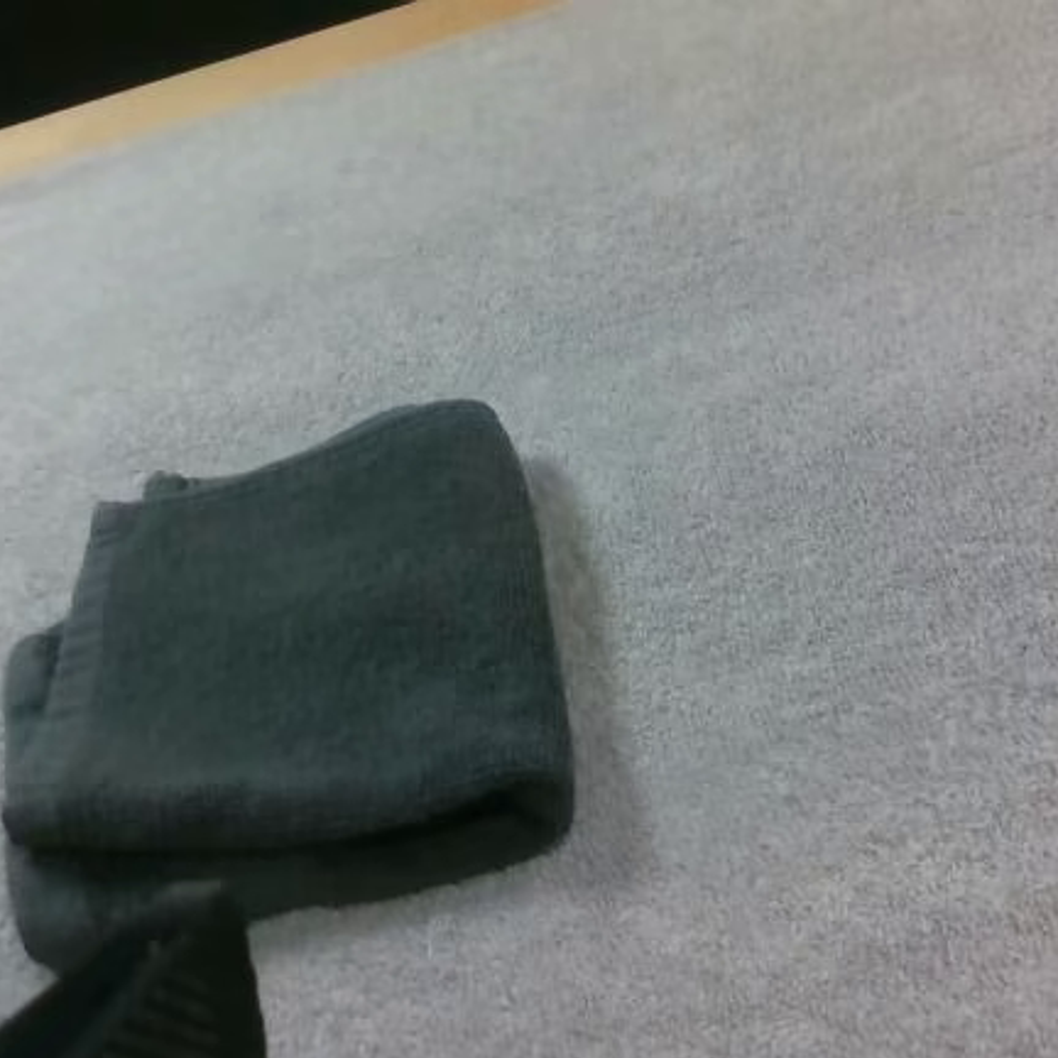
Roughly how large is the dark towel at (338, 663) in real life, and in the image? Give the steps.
Actual size ≈ 13.7 cm
Endpoints: (8, 732), (550, 620)
Size in pixels = √((550 - 8)² + (732 - 620)²) = 553 px
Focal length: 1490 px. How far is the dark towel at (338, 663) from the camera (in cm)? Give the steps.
Distance = focal length × actual size / size in pixels = 1490 × 13.7 / 553 = 36.9 cm
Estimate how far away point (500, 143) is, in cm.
55.0
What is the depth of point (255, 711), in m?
0.342
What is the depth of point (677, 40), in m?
0.569
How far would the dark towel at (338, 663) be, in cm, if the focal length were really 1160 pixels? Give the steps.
Distance = focal length × actual size / size in pixels = 1160 × 13.7 / 553 = 28.7 cm
